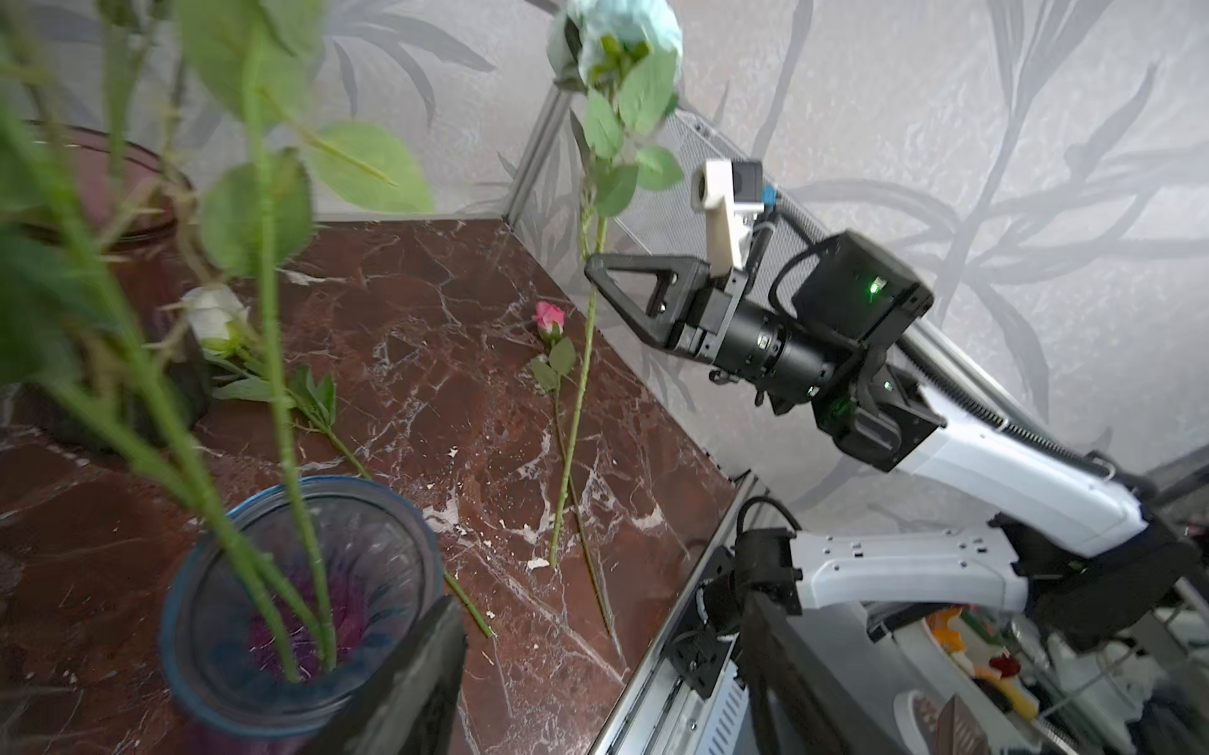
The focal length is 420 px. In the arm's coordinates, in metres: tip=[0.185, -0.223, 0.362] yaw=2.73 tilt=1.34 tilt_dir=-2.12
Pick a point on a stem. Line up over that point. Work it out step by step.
Stem: pixel (476, 617)
Going straight down, the gripper lands: below the picture
Offset right in the picture: about 0.072 m
Offset up in the picture: about 0.126 m
Picture right, in the arm's axes = (cos(yaw), sin(yaw)) = (cos(2.73), sin(2.73)) = (-0.916, 0.400)
Picture up, in the arm's axes = (-sin(yaw), cos(yaw)) = (-0.400, -0.916)
Move = offset right * picture right + offset up * picture up = 0.072 * (-0.916, 0.400) + 0.126 * (-0.400, -0.916) = (-0.116, -0.087) m
Goal = tip + move = (0.185, -0.223) + (-0.116, -0.087) = (0.069, -0.310) m
Distance to move = sqrt((-0.116)^2 + (-0.087)^2) = 0.145 m
Lined up before the move (within 0.02 m)? 0.145 >= 0.02, so no
